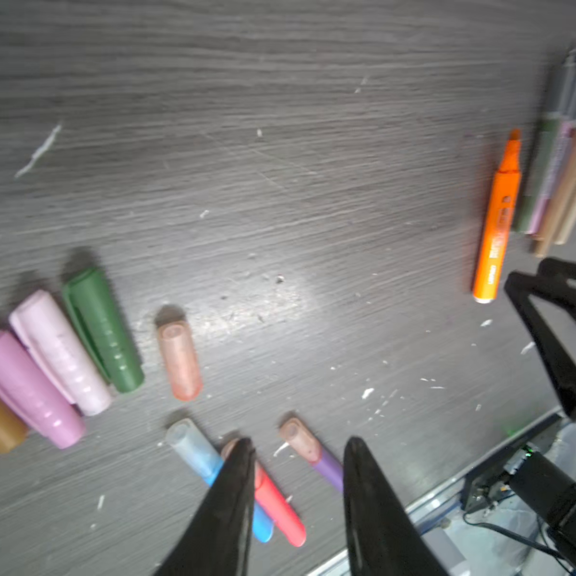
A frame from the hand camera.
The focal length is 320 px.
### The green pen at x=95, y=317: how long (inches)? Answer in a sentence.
The physical length of the green pen at x=95, y=317 comes to roughly 2.2 inches.

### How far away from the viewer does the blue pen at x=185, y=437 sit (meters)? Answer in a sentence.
The estimated depth of the blue pen at x=185, y=437 from the camera is 0.177 meters.

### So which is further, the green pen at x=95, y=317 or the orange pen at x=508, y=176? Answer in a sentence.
Out of the green pen at x=95, y=317 and the orange pen at x=508, y=176, the one further from the camera is the orange pen.

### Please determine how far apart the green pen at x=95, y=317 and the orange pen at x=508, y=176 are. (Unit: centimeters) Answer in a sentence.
A straight line from the green pen at x=95, y=317 to the orange pen at x=508, y=176 would be 26.0 centimeters long.

